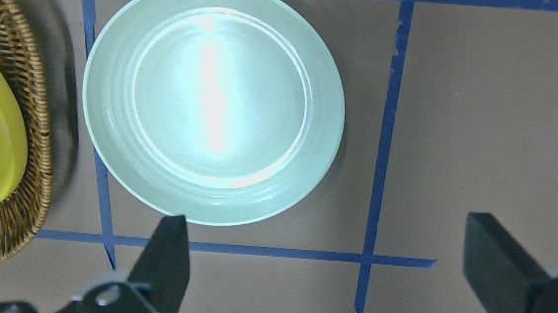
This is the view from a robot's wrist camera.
Q1. how far left-right is the plate at 212,94 relative to the hand
Report lengths in inches. Round it.
A1. left by 3

